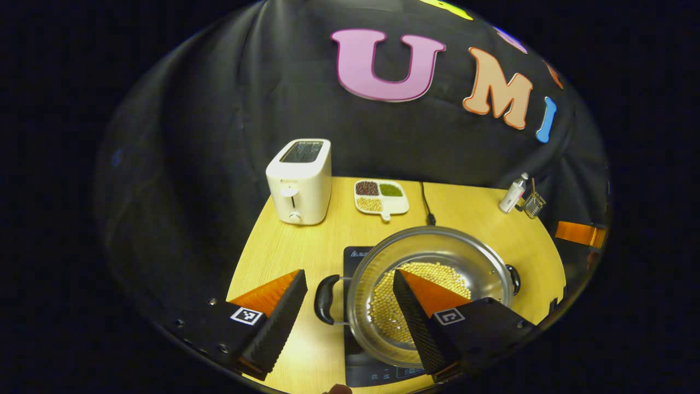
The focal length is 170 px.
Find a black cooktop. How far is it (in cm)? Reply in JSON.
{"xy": [355, 254], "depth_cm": 30.8}
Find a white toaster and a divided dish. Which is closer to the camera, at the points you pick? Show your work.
White toaster: at (299, 181), depth ~ 33.1 cm
Divided dish: at (381, 197), depth ~ 50.0 cm
Depths: 33.1 < 50.0
Closer to the camera: white toaster
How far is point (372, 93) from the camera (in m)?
0.41
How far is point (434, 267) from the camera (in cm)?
24.9
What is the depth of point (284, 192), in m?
0.33
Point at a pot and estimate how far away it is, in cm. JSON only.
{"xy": [432, 262], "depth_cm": 25.4}
